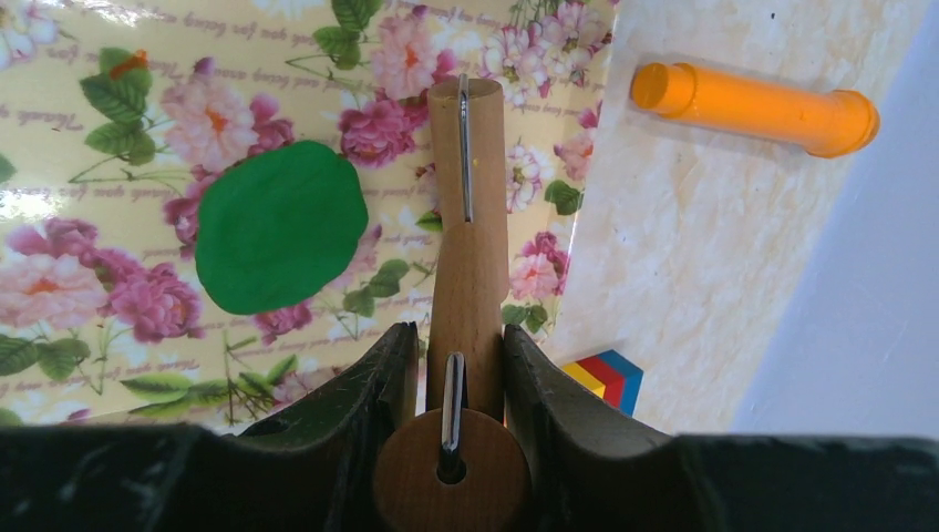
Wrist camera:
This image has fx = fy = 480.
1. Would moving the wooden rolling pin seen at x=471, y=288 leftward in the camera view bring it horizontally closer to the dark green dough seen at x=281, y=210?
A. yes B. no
A.
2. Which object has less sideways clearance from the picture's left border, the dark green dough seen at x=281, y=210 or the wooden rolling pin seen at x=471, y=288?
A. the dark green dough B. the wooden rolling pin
A.
